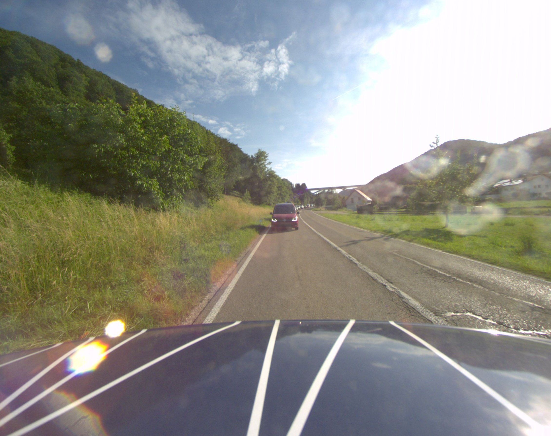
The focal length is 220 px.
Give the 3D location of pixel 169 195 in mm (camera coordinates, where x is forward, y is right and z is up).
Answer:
(11867, -5662, 1237)

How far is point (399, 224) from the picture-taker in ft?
61.9

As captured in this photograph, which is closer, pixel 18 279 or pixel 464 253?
pixel 18 279

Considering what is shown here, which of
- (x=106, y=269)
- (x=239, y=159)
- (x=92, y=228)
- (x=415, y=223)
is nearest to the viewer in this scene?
(x=106, y=269)

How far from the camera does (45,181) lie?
8.87 metres

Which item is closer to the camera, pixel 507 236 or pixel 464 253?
pixel 464 253

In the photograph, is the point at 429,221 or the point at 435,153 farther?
the point at 429,221

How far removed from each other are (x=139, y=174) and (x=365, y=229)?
42.9 feet

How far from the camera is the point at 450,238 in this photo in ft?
38.2

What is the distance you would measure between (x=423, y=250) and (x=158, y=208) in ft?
37.3

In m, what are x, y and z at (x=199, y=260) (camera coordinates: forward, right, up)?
(6.16, -2.08, -1.16)

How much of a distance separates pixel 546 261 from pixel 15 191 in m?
16.1

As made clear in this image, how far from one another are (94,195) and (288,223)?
9.75m

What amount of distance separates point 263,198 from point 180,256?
1676 inches

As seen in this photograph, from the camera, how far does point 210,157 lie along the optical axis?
66.0 feet

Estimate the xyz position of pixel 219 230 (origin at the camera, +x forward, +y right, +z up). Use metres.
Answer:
(12.19, -3.05, -0.69)

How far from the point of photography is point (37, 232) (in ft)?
17.0

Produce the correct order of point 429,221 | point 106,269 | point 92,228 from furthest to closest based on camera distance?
point 429,221, point 92,228, point 106,269

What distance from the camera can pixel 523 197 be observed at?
237 feet

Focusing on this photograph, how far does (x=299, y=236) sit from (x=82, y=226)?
358 inches

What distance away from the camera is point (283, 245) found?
9584 mm

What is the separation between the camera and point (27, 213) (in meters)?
5.62

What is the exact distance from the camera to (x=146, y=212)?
10820 millimetres
